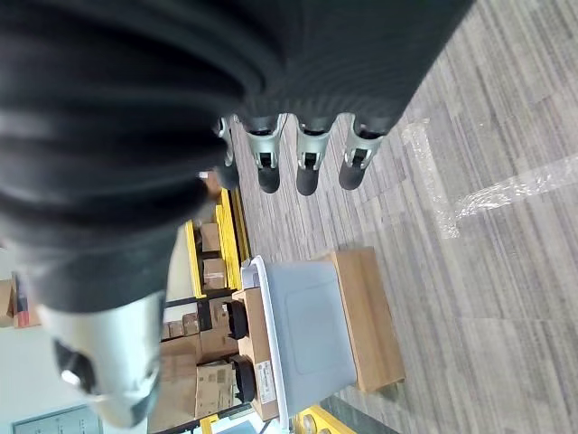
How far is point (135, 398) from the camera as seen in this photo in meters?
0.09

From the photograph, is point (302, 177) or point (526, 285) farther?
point (526, 285)

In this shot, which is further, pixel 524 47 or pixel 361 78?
pixel 524 47

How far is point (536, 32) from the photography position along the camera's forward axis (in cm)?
57.6

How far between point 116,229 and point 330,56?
61 mm

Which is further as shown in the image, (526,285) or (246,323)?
(246,323)

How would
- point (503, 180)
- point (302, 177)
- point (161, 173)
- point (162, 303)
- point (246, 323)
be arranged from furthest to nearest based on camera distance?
point (246, 323)
point (503, 180)
point (302, 177)
point (162, 303)
point (161, 173)

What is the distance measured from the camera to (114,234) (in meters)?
0.06

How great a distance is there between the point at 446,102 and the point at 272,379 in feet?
3.22

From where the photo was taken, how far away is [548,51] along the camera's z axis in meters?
0.56

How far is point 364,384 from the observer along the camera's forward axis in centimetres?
102.3

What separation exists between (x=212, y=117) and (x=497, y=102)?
2.789 feet

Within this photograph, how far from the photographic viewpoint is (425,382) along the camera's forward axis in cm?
97.2

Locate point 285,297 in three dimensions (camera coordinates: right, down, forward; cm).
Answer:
(3.6, 23.0, 99.4)

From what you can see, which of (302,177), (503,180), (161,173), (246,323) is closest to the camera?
(161,173)

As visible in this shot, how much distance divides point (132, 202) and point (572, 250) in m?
0.82

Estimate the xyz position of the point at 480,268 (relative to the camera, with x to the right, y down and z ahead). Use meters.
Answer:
(0.541, 0.098, 0.758)

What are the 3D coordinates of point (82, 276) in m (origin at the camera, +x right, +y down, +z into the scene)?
(-0.043, 0.010, 0.064)

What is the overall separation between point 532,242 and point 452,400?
21.79 inches

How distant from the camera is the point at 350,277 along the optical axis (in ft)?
3.56

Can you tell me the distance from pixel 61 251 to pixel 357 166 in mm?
136

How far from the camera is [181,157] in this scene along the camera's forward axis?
63 millimetres

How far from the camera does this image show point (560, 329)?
0.61m
